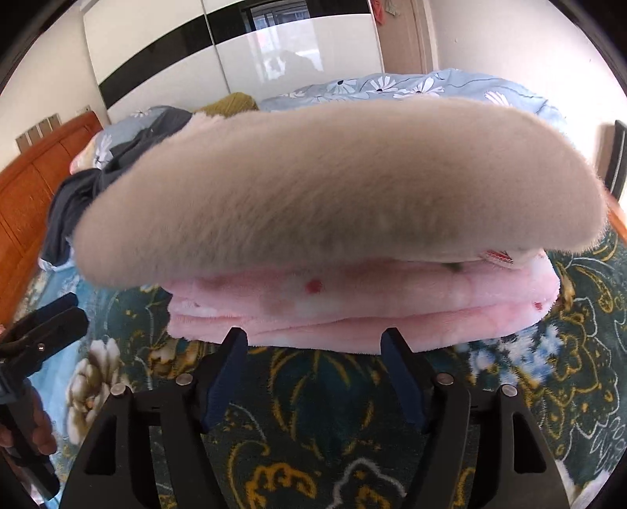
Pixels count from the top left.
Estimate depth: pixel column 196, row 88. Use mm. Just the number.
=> 1194
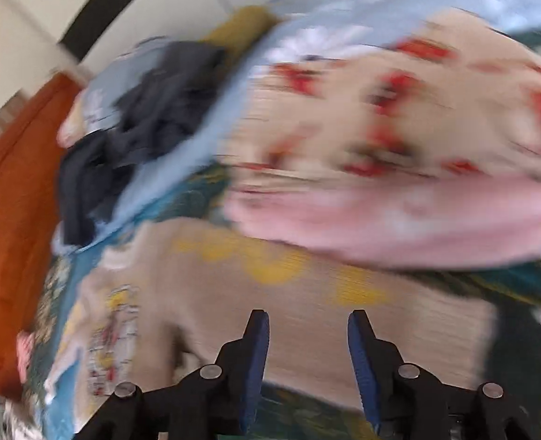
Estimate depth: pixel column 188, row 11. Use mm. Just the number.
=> 1324
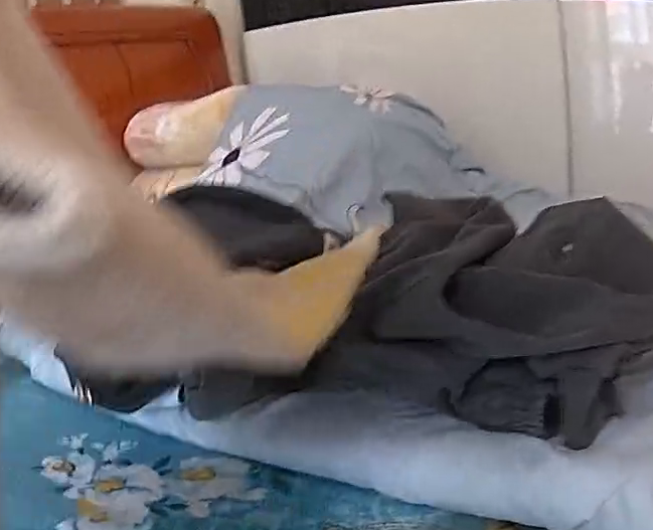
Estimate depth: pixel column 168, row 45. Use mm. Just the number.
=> 1558
